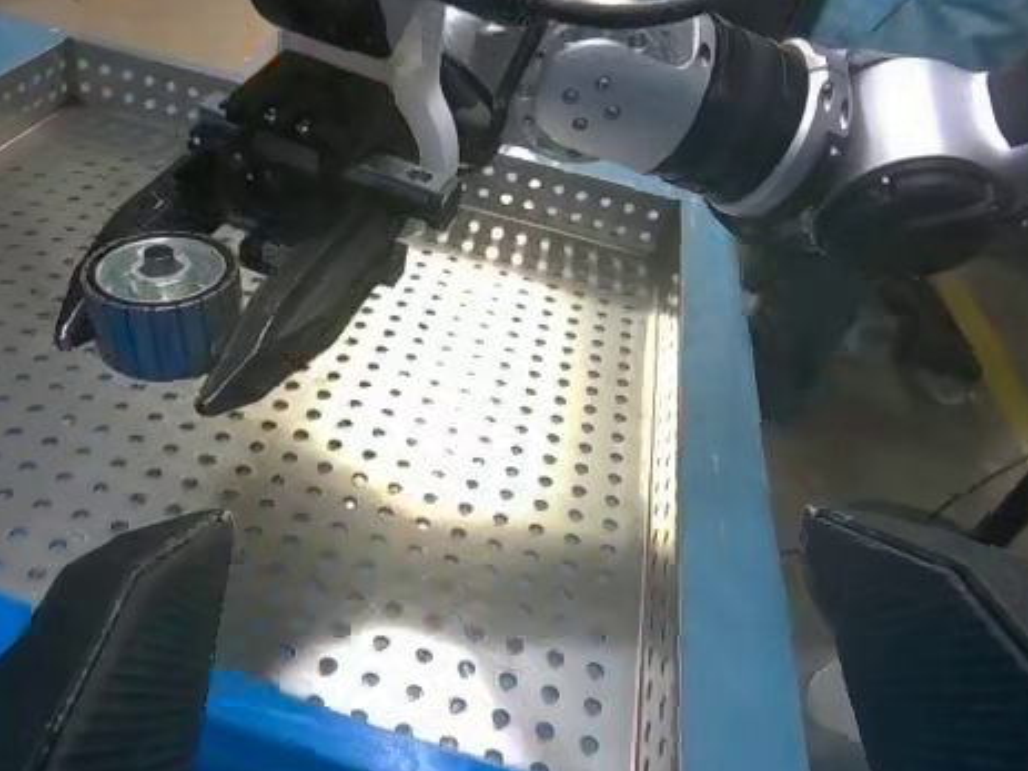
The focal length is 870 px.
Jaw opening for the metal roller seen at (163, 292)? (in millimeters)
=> 35 millimeters
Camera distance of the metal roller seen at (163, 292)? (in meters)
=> 0.207 meters
